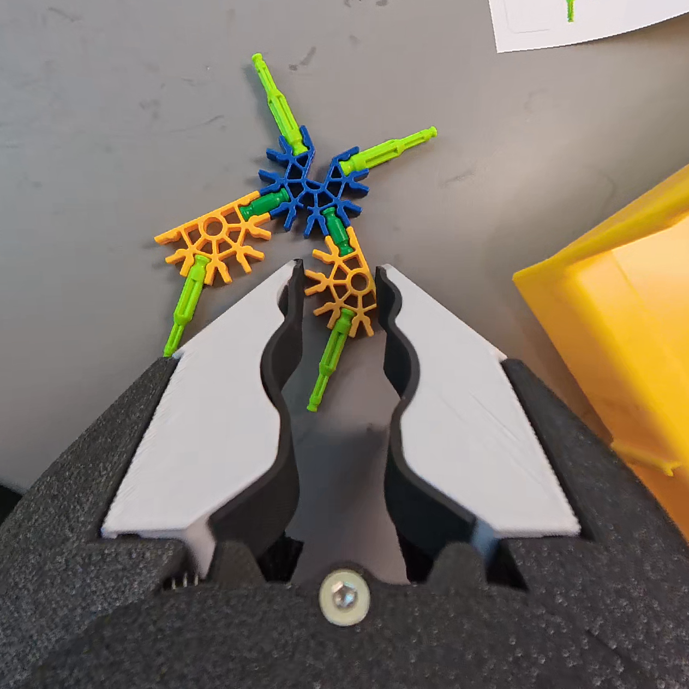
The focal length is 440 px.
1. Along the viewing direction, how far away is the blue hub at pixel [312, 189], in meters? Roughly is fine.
Looks like 0.14 m.
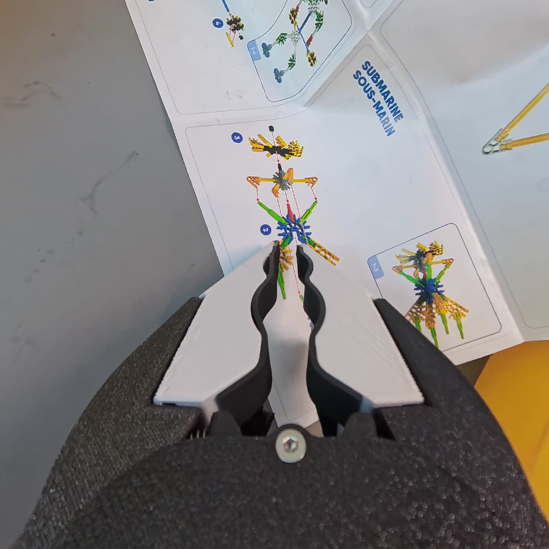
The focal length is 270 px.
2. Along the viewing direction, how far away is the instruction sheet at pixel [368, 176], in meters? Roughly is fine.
Looks like 0.16 m.
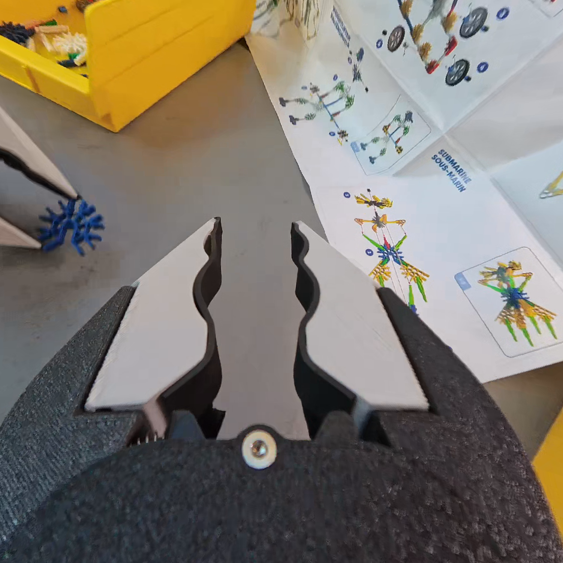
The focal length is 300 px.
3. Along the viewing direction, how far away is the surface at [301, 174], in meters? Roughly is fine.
Looks like 0.28 m.
